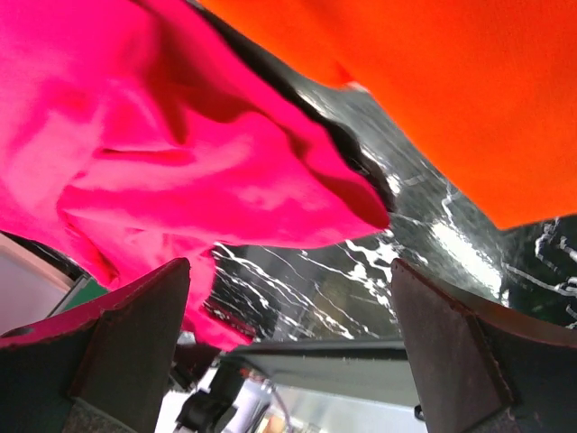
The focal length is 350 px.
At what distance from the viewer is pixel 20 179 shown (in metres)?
0.31

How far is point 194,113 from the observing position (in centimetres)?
16.0

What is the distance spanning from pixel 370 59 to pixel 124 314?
0.09 m

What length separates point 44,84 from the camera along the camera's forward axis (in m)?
0.21

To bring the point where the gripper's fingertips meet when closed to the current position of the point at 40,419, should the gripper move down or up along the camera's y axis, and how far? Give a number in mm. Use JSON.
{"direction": "down", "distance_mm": 17}

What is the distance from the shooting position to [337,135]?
0.546 ft

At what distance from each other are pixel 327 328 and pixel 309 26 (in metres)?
0.32

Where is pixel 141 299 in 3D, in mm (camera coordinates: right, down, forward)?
(-44, 23, 102)

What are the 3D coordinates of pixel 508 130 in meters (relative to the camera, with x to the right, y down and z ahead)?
(0.056, -0.023, 0.091)

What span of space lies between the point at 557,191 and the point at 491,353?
0.188ft

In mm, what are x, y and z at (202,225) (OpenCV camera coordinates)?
(-61, 4, 239)

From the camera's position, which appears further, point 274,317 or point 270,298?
point 274,317

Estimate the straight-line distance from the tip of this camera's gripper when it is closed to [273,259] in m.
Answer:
0.15

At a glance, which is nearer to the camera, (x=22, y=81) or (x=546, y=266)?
(x=546, y=266)

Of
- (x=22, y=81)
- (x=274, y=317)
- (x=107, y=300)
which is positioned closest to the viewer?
(x=107, y=300)

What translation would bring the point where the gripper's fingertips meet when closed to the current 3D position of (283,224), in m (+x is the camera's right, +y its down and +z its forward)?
(-0.003, -0.017, 0.051)

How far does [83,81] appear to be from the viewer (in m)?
0.19

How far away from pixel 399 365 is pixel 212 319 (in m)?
0.28

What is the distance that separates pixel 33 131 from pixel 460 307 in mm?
295

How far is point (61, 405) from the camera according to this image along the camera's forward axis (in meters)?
0.07

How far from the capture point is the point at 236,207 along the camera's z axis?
0.22 meters

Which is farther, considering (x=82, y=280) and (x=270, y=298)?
(x=82, y=280)

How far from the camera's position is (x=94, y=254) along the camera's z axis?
512mm

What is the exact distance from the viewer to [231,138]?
0.17 meters

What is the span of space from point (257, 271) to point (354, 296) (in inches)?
3.71

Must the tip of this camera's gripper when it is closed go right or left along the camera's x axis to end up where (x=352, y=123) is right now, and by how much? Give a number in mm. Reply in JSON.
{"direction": "right", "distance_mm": 29}

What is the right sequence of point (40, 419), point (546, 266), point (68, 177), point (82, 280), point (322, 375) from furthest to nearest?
point (82, 280) > point (322, 375) > point (68, 177) > point (546, 266) > point (40, 419)
